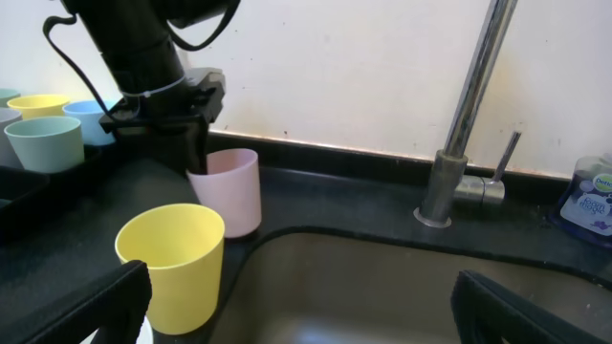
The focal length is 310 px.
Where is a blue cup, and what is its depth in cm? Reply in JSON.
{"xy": [83, 110], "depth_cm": 48.0}
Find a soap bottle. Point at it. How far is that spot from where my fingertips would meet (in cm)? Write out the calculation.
Where the fingertips would meet: pixel (305, 271), depth ~ 9.9 cm
Soap bottle: pixel (580, 215), depth ~ 40.5 cm
Ahead = object depth - fingertip depth = 40.5 - 9.9 = 30.6 cm
Right of the fingertips ~ 36.0 cm
Down from the fingertips ~ 2.2 cm
Total distance = sqrt(ahead**2 + right**2 + down**2) = sqrt(30.6**2 + 36.0**2 + 2.2**2) = 47.3 cm
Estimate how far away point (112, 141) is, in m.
0.47
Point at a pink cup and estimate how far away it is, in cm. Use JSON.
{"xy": [226, 187], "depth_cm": 29.8}
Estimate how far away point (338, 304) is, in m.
0.29
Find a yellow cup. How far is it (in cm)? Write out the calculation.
Location: (170, 238)
Opposite edges: (156, 208), (209, 318)
Size in pixels = sqrt((209 - 156)**2 + (318 - 208)**2) = 122 px
True size ~ 10.0 cm
Depth = focal length * true size / size in pixels = 310 * 10.0 / 122 = 25.4 cm
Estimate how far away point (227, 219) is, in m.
0.32
